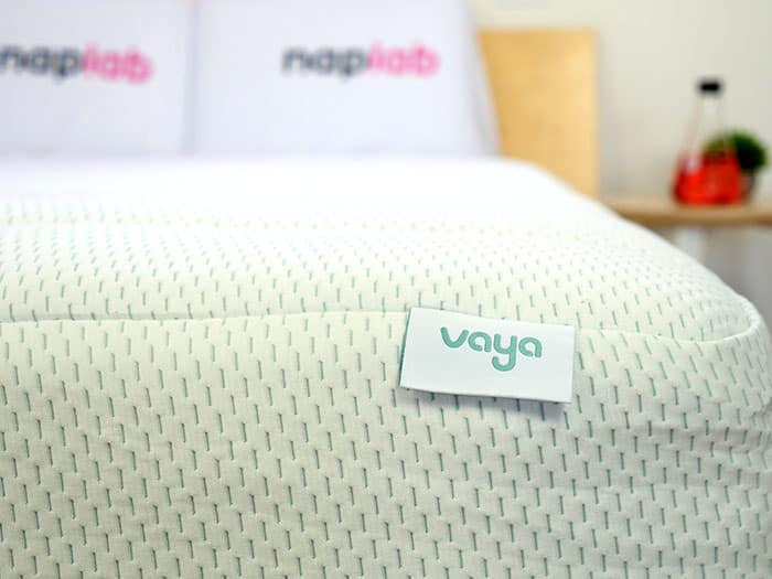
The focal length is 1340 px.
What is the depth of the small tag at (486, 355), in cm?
89.9
